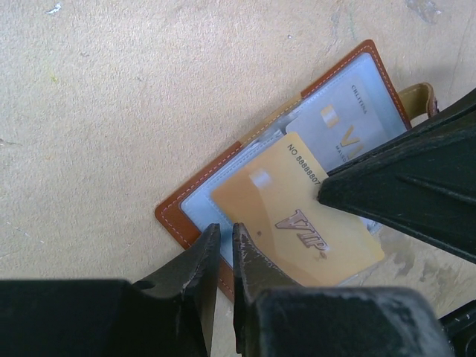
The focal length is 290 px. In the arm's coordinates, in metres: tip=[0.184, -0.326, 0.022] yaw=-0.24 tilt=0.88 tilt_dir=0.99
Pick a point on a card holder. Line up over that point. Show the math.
Card holder: at (189, 210)
Spot straight below the gripper: (219, 226)
Error right in the picture ≈ -0.017 m
Error up in the picture ≈ 0.009 m
Picture right, in the arm's axes = (cos(yaw), sin(yaw)) = (cos(-0.24), sin(-0.24)) = (0.971, -0.238)
Picture up, in the arm's axes = (-sin(yaw), cos(yaw)) = (0.238, 0.971)
Move = error right × picture right + error up × picture up = -0.017 × (0.971, -0.238) + 0.009 × (0.238, 0.971) = (-0.014, 0.013) m
New position = tip + move = (0.184, -0.326) + (-0.014, 0.013) = (0.170, -0.313) m
Length of the move = √((-0.014)² + 0.013²) = 0.019 m
Already lined up (within 0.02 m)? 0.019 < 0.02, so yes
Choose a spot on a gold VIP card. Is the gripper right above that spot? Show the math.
Gold VIP card: at (321, 245)
Spot straight below the gripper: (219, 226)
Error right in the picture ≈ 0.050 m
Error up in the picture ≈ -0.009 m
Picture right, in the arm's axes = (cos(yaw), sin(yaw)) = (cos(-0.24), sin(-0.24)) = (0.971, -0.238)
Picture up, in the arm's axes = (-sin(yaw), cos(yaw)) = (0.238, 0.971)
Move = error right × picture right + error up × picture up = 0.050 × (0.971, -0.238) + (-0.009) × (0.238, 0.971) = (0.046, -0.021) m
New position = tip + move = (0.184, -0.326) + (0.046, -0.021) = (0.230, -0.347) m
Length of the move = √(0.046² + (-0.021)²) = 0.051 m
Lined up (within 0.02 m)? 0.051 ≥ 0.02, so no
